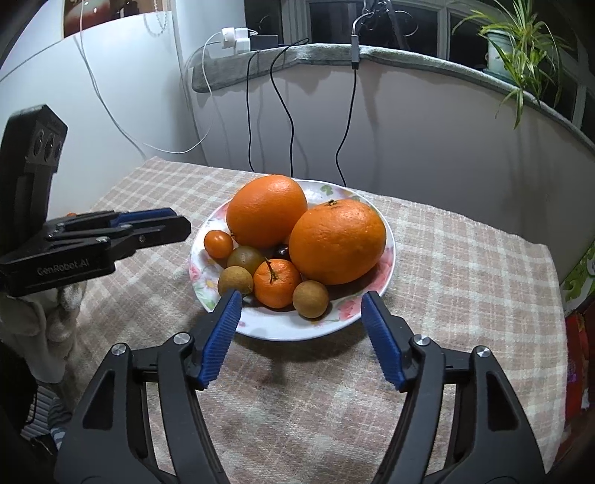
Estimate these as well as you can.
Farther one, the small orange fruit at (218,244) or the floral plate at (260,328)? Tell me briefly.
The small orange fruit is deeper.
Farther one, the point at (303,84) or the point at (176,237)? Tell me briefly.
The point at (303,84) is deeper.
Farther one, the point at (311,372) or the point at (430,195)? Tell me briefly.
The point at (430,195) is deeper.
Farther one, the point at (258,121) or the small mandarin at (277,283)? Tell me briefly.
The point at (258,121) is deeper.
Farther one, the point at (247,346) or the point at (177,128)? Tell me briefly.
The point at (177,128) is deeper.
